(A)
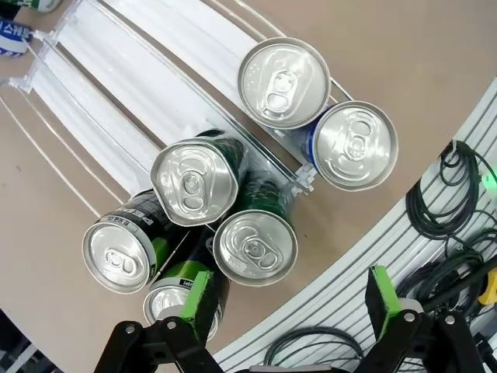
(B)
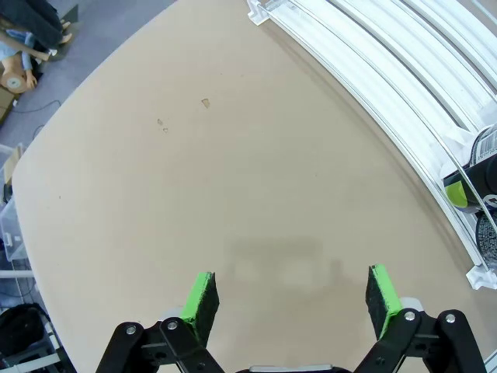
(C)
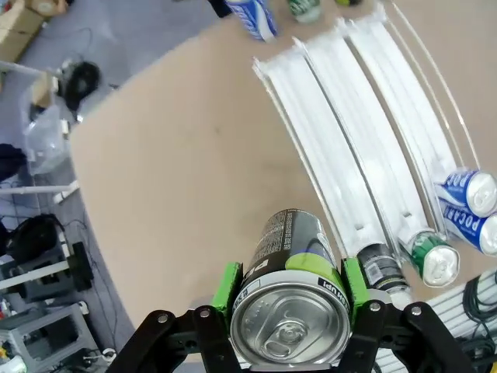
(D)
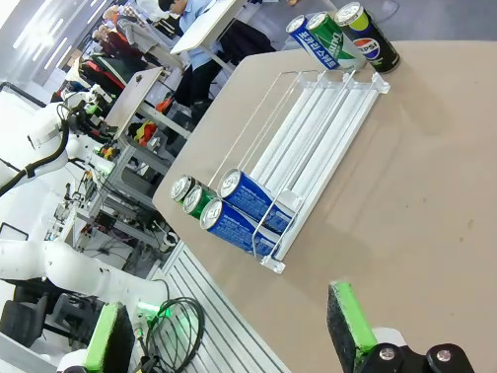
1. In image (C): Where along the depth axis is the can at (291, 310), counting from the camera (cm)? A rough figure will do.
11 cm
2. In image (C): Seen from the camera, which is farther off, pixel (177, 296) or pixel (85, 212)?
Pixel (85, 212)
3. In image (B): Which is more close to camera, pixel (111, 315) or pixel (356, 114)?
Pixel (356, 114)
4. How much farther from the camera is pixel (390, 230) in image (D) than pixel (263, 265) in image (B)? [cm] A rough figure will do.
21 cm
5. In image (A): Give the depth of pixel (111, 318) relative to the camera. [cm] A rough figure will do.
37 cm
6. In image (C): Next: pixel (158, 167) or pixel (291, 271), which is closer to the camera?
Pixel (291, 271)
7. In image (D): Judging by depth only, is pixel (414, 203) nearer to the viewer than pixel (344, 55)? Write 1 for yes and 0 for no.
1
